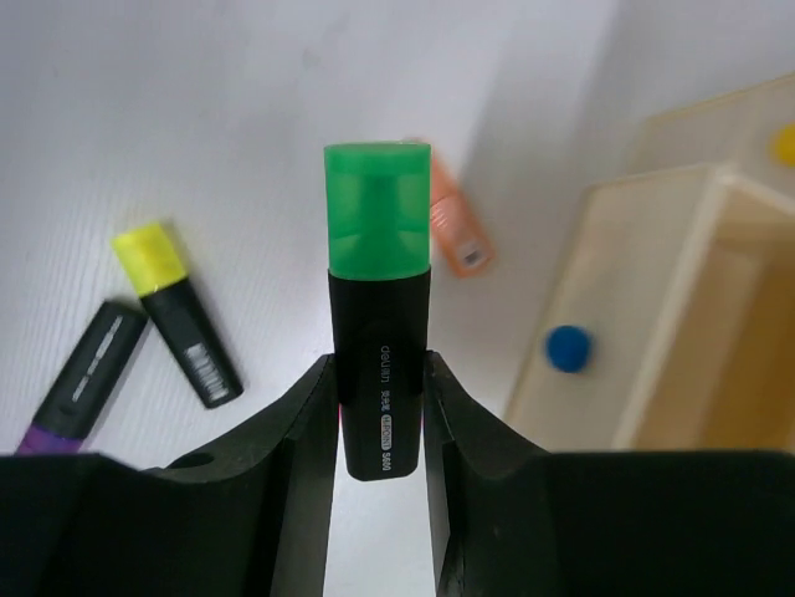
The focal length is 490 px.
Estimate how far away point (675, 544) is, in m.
0.030
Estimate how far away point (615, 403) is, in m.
0.167
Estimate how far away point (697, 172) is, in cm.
16.4
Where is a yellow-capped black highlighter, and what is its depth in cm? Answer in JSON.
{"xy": [144, 249], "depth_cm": 24.8}
